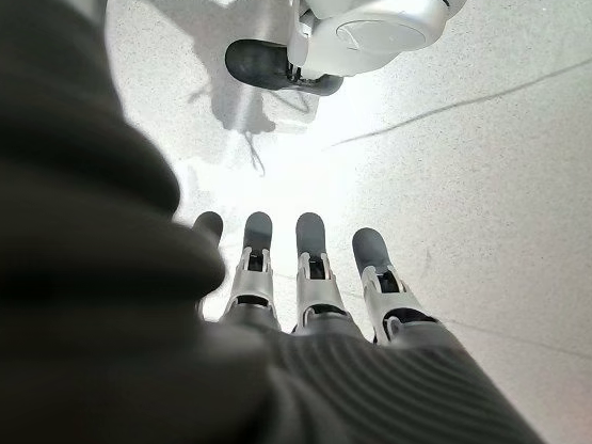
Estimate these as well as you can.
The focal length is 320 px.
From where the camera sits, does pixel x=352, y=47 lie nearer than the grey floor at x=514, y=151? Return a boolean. True
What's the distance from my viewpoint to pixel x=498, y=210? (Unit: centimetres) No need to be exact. 57 cm.
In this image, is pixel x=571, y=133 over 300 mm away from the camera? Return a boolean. True
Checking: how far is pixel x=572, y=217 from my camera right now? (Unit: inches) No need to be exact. 23 in.
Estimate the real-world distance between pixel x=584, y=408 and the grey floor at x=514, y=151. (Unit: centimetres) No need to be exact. 53 cm.
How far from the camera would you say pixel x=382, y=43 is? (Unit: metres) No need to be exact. 0.26 m.
